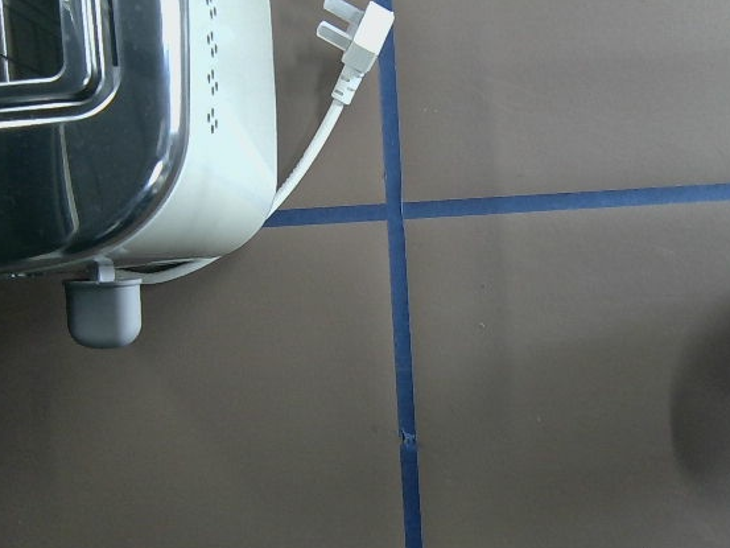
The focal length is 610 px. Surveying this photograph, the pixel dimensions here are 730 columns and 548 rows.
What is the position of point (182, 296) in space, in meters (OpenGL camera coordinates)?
(-0.108, -0.013, -0.366)

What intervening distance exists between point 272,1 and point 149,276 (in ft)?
0.58

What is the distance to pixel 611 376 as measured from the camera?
0.36m

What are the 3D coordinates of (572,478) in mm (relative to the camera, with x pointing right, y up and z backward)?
(122, -120, -362)

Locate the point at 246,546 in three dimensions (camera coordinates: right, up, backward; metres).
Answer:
(-0.071, -0.162, -0.369)

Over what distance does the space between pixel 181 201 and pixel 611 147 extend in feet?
0.85

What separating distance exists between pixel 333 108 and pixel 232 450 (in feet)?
0.69

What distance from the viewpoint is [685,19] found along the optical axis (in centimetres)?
35.1

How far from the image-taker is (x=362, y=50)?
0.33 m

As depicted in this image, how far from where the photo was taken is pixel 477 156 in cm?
35.8

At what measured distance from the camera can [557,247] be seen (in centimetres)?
35.8

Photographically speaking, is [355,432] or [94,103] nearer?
[94,103]

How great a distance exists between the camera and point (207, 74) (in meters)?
0.21

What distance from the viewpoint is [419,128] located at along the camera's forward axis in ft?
1.18

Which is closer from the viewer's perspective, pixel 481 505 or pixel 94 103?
pixel 94 103

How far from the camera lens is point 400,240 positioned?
0.36m

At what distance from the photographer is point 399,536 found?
366 mm

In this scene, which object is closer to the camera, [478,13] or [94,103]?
[94,103]

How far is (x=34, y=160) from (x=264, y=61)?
0.17 metres

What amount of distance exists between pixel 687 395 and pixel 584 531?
100mm

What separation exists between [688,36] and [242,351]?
0.32m
